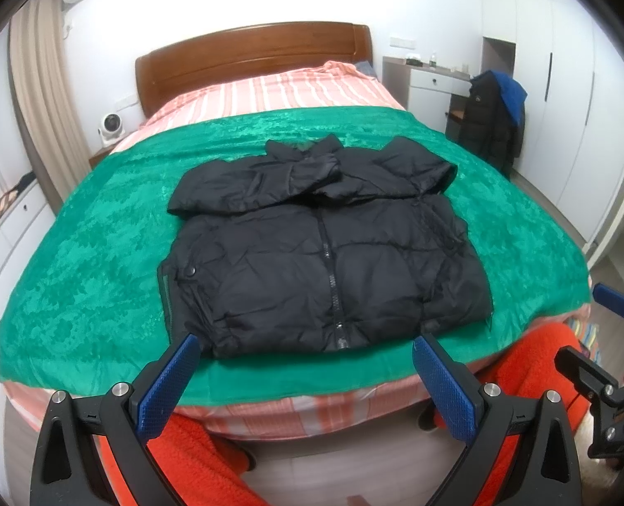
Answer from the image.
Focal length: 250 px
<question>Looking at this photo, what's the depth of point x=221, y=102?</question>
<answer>Its depth is about 1484 millimeters.</answer>
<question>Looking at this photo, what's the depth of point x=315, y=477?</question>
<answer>Its depth is about 584 millimeters.</answer>
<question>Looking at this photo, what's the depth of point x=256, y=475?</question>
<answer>Its depth is about 583 millimeters.</answer>
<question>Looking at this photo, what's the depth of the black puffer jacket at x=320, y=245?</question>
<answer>Its depth is about 418 millimeters.</answer>
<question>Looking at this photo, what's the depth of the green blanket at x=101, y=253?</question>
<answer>Its depth is about 494 millimeters.</answer>
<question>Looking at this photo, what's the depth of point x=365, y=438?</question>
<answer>Its depth is about 675 millimeters.</answer>
